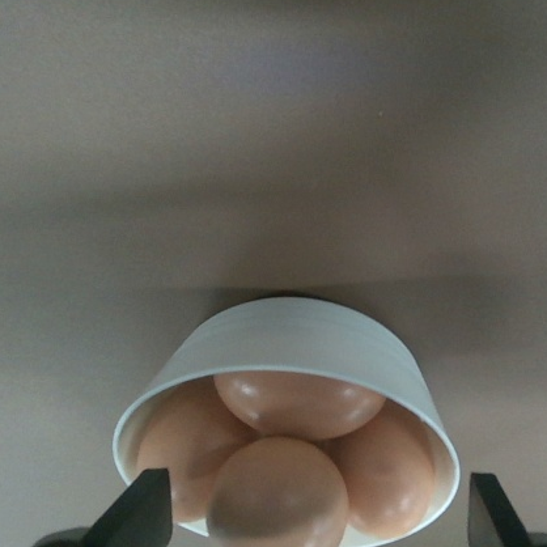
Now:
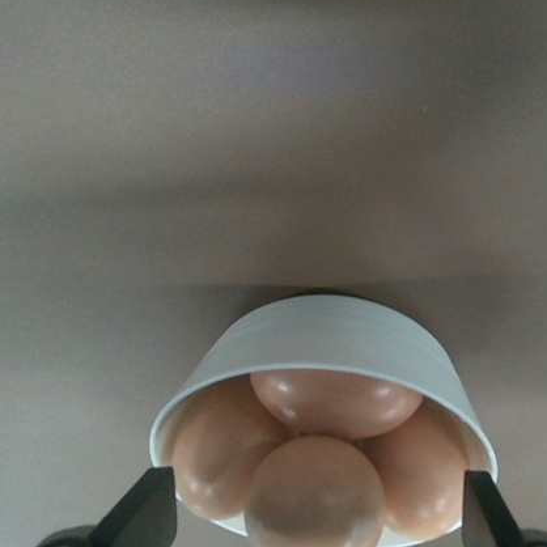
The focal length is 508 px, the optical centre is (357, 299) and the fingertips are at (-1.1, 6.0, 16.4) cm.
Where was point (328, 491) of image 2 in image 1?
[290, 492]
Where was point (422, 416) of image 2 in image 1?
[385, 417]
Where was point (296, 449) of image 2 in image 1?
[257, 451]
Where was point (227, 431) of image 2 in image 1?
[190, 433]
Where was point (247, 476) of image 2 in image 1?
[210, 479]
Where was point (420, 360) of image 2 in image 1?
[383, 362]
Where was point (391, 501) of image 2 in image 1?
[355, 502]
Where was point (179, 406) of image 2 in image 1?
[143, 408]
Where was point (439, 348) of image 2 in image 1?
[403, 350]
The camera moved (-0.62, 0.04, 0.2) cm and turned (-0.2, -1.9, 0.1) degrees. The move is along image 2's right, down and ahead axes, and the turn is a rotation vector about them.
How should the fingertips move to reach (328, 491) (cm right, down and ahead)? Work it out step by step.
Match in image 1: (290, 492)
Lens distortion: small
Without the rotation = (290, 492) rotated by (0.2, 1.9, -0.1) degrees = (307, 489)
Parallax in x = 307 - 328 = -21 px
Pixels from centre = 307 - 357 = -50 px
Depth = (focal length · move right - pixels from centre · move ahead) / parallax = (508 · (-0.62) - (-50) · 0.2) / (-21) = (-314.96 - (-10)) / (-21) = -304.96 / (-21) = 14.5 cm
Right of the camera = (x - centre x) · depth / focal length = (328 - 357) · 14.5 / 508 = -0.8 cm
Down from the camera = (y - centre y) · depth / focal length = (491 - 299) · 14.5 / 508 = 5.5 cm
Offset = (right, down, depth) - fingertips = (-0.8, 5.5, 14.5) - (-1.1, 6.0, 16.4) = (0.3, -0.5, -1.9) cm
Between the fingers? yes
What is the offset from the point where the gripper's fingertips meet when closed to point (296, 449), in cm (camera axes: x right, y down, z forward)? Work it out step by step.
Match in image 1: (257, 451)
Lens distortion: small
Without the rotation = (257, 451) rotated by (0.2, 1.9, -0.1) degrees = (275, 448)
Parallax in x = 275 - 296 = -21 px
Pixels from centre = 275 - 357 = -82 px
Depth = (focal length · move right - pixels from centre · move ahead) / parallax = (508 · (-0.62) - (-82) · 0.2) / (-21) = (-314.96 - (-16.4)) / (-21) = -298.56 / (-21) = 14.2 cm
Right of the camera = (x - centre x) · depth / focal length = (296 - 357) · 14.2 / 508 = -1.7 cm
Down from the camera = (y - centre y) · depth / focal length = (449 - 299) · 14.2 / 508 = 4.2 cm
Offset = (right, down, depth) - fingertips = (-1.7, 4.2, 14.2) - (-1.1, 6.0, 16.4) = (-0.6, -1.8, -2.2) cm
Between the fingers? no
